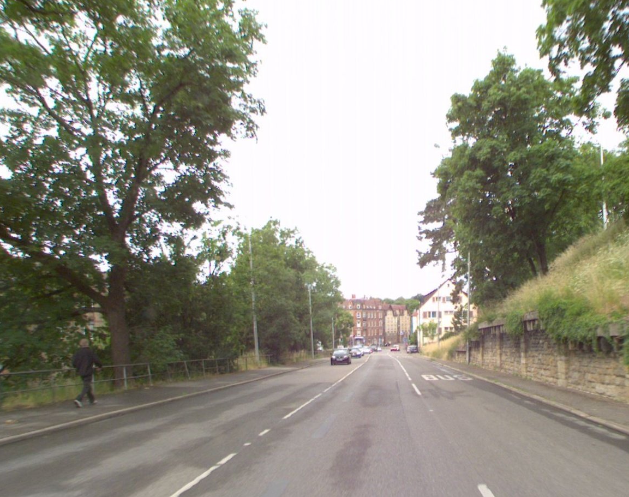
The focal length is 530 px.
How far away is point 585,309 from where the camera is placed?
48.0 feet

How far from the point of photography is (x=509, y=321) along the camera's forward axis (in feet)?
73.0

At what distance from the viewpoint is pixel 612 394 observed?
40.3 feet

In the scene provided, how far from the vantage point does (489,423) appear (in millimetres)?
9543

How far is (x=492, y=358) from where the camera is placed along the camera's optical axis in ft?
91.9

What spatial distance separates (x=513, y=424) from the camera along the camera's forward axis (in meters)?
9.26

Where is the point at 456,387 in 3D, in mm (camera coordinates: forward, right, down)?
(18100, 5159, 4896)

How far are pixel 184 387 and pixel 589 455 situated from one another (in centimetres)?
1635

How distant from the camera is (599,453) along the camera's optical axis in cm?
665

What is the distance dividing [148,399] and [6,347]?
4.96 m

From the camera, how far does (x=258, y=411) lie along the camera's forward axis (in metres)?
12.6

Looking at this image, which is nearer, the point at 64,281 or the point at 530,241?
the point at 64,281

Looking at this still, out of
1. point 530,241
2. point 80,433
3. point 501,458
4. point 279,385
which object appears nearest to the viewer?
point 501,458

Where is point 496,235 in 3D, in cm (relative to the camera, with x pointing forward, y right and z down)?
(3176, 1116, -75)

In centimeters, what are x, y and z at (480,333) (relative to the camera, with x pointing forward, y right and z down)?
(3131, 1030, 507)

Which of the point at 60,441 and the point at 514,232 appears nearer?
the point at 60,441

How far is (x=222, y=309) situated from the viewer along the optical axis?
108ft

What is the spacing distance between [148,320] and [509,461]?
748 inches

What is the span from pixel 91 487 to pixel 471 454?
4.68 metres

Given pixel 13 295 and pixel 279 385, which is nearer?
pixel 279 385

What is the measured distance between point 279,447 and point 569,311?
11.2 meters

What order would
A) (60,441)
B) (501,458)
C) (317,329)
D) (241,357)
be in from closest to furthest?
(501,458), (60,441), (241,357), (317,329)

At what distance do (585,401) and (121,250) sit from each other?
48.9 feet
